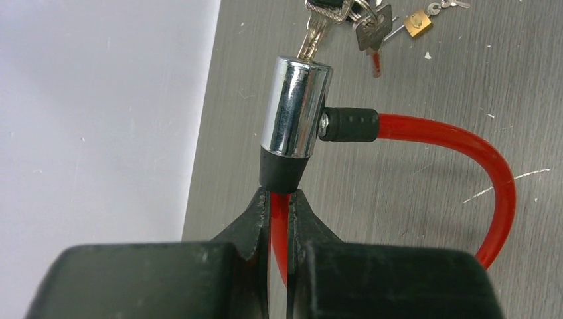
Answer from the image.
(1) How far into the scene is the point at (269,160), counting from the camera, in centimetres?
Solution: It's about 12.9 cm away.
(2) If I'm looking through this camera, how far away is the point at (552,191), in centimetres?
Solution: It's 26.7 cm away.
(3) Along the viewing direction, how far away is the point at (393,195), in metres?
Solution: Its depth is about 0.368 m.
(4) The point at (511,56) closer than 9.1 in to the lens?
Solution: no
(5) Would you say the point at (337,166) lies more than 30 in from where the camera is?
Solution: no
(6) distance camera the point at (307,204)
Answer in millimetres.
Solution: It's 116 mm away.
